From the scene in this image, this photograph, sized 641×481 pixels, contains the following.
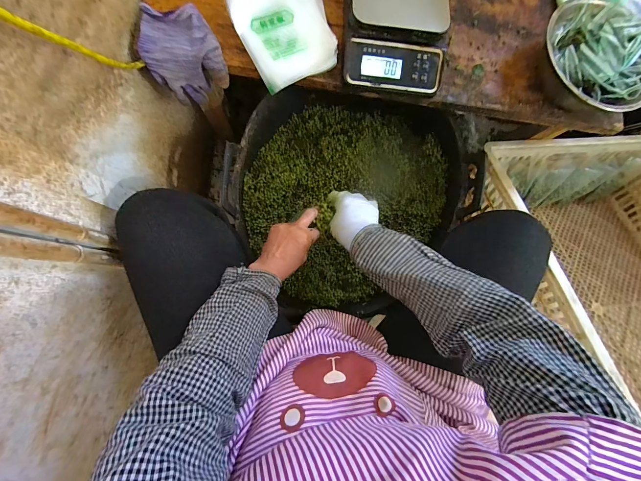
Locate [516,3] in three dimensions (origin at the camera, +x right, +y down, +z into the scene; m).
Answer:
(0.347, -0.418, 0.494)

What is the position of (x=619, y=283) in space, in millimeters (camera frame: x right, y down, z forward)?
(665, 95, 622)

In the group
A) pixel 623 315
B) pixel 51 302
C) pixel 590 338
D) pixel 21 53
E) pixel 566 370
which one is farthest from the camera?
pixel 623 315

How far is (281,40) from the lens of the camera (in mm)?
408

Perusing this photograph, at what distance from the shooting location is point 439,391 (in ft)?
1.223

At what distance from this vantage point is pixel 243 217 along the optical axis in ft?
1.767

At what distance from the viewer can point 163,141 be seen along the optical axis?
53.0cm

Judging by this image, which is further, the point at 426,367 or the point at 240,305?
the point at 426,367

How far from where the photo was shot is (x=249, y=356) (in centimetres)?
33.3

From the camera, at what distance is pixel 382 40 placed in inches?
16.02

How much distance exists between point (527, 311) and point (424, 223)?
343 mm

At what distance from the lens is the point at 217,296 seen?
0.350 meters

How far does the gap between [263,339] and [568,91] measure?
57.3 cm

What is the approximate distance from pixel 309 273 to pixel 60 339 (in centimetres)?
38.1

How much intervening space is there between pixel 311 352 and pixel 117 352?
32.1 centimetres

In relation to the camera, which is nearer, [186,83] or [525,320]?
[525,320]

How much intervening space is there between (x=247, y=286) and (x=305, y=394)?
0.476 ft

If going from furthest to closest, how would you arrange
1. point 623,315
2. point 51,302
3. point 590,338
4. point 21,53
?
1. point 623,315
2. point 590,338
3. point 51,302
4. point 21,53

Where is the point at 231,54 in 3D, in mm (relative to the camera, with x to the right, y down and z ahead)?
(-131, -274, 412)

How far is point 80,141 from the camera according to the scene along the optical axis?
0.335 meters

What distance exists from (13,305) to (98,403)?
0.222 m

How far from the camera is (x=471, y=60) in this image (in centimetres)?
46.2

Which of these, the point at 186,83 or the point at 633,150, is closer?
the point at 186,83
